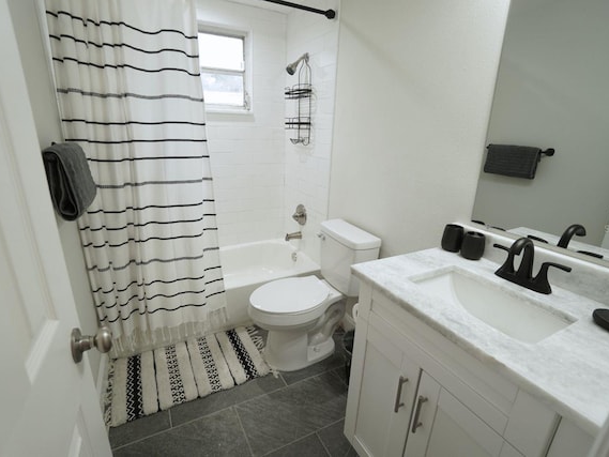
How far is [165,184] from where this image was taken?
175 centimetres

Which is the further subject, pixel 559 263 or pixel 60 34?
pixel 60 34

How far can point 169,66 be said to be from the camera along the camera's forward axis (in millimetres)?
1613

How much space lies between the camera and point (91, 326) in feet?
5.54

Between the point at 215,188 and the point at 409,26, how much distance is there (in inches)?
75.6

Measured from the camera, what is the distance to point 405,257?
1.33m

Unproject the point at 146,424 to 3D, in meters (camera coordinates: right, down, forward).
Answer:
(-0.80, 0.99, 1.57)

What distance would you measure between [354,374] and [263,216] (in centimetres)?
196

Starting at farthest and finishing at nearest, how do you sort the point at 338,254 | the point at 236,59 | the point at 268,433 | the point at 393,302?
the point at 236,59
the point at 338,254
the point at 268,433
the point at 393,302

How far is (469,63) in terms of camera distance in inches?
49.6

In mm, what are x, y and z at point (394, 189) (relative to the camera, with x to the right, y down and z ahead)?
(498, -213, 1705)

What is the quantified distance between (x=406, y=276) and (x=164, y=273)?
4.69 feet

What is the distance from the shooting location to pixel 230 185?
2.81m

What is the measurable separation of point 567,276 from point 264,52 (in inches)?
103

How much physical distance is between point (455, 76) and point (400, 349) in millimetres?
1140

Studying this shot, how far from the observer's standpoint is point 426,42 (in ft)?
4.65

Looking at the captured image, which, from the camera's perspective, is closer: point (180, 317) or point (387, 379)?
point (387, 379)

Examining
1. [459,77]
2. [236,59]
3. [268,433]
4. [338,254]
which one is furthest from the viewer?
[236,59]

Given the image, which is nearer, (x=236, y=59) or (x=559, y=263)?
(x=559, y=263)

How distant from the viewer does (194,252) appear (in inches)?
75.2

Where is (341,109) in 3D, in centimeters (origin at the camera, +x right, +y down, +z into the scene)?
(25, -78, 203)

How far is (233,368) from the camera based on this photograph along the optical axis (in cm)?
192

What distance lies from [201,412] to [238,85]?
249 cm
